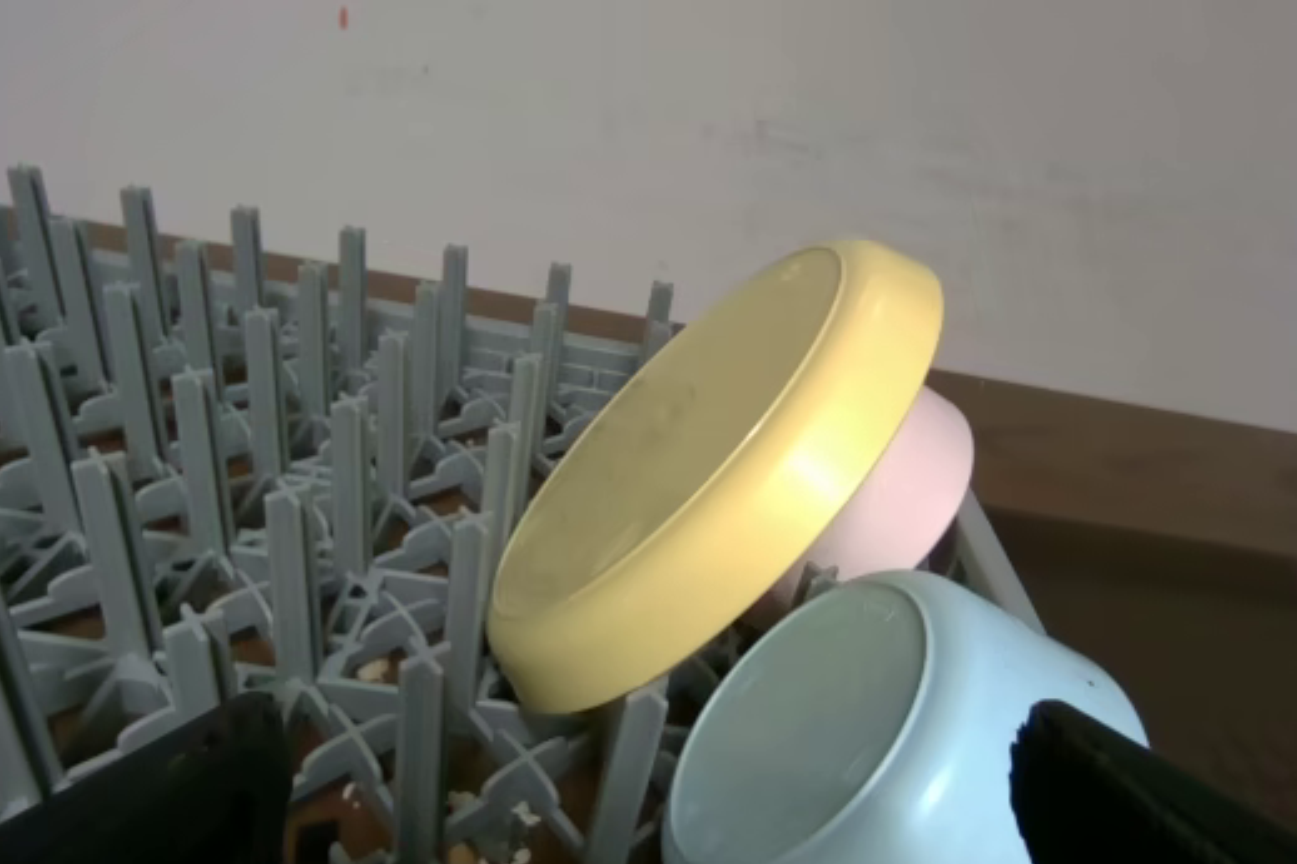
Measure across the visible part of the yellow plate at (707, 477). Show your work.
True size ≈ 16.1 cm
Edge pixels: (507, 675), (918, 264)
Size in the image = sqrt((918 - 507)^2 + (675 - 264)^2) = 581 px
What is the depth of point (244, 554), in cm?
31.1
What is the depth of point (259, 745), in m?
0.088
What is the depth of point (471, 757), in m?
0.264
